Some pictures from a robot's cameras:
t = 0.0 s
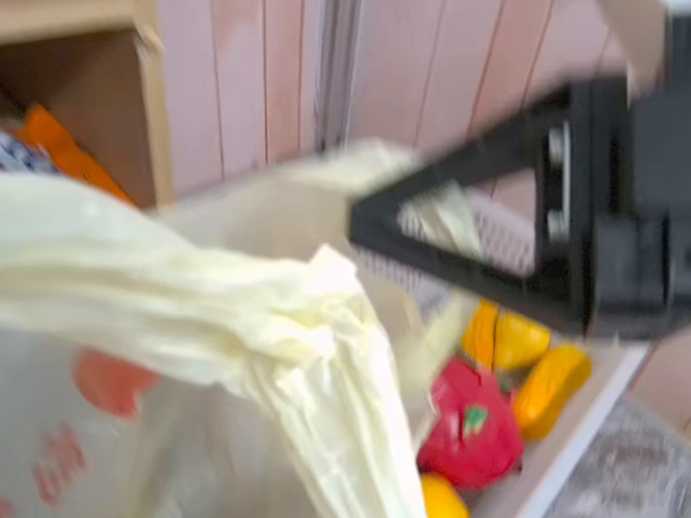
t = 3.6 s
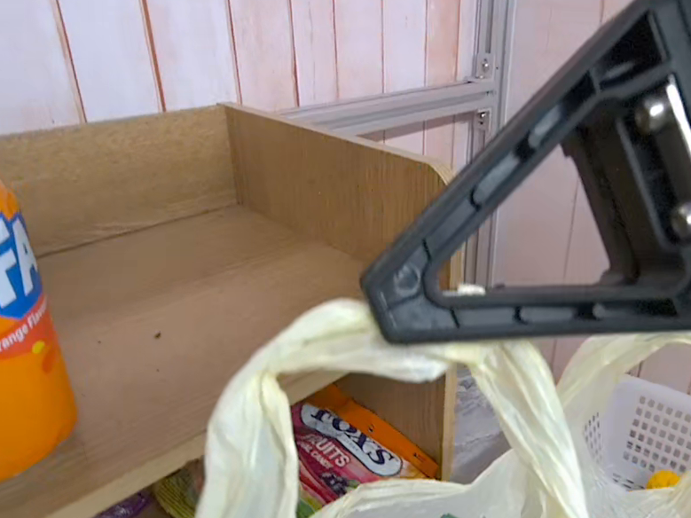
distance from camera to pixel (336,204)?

44.3 cm

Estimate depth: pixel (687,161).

11.2 cm

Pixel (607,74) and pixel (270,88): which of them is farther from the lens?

Pixel (270,88)

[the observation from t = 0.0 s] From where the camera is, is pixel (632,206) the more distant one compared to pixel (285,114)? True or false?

False

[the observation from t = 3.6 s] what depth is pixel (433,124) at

76.8 cm

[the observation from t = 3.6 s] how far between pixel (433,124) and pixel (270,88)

23.3 cm

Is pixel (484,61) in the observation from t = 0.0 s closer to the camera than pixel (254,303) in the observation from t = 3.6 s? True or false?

False

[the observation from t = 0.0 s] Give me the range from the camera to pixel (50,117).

44.3 cm

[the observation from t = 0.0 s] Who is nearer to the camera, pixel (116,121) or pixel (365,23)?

Pixel (116,121)

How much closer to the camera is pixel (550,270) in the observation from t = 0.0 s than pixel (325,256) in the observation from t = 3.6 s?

28.9 cm

